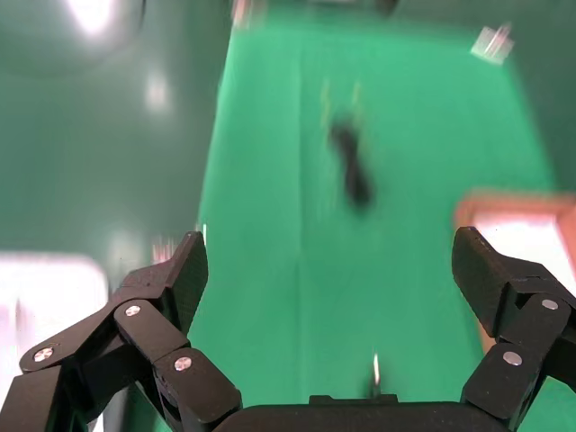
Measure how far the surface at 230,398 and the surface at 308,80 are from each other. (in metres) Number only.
0.717
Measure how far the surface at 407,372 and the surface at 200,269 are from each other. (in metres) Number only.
0.429
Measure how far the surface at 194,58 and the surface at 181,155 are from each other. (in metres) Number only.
0.225
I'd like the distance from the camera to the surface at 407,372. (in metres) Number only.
0.484
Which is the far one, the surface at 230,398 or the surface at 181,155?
surface at 181,155
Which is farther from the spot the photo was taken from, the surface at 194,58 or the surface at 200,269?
surface at 194,58
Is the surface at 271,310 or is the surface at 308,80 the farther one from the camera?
surface at 308,80
